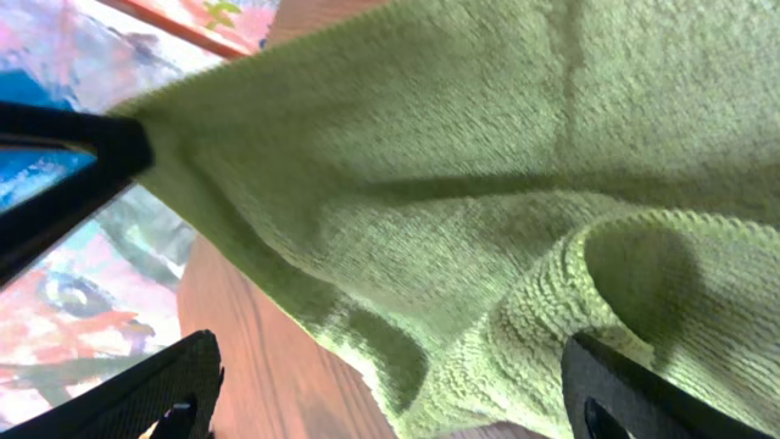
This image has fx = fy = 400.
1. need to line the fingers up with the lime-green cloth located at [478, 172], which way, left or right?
Right
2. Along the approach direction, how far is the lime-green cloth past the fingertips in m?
About 0.062 meters
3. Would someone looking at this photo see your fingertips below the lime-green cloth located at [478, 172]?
Yes
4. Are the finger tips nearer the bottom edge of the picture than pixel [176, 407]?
No
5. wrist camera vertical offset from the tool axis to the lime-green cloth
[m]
Up: 0.028 meters
